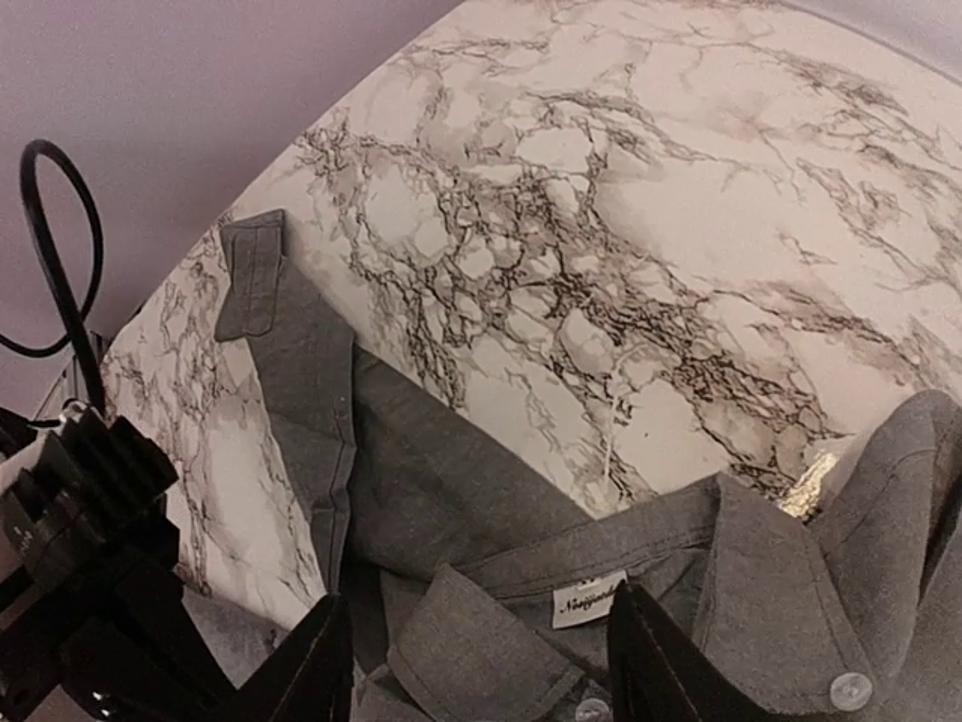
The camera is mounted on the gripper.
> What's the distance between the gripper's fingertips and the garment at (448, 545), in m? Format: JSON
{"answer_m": 0.149}
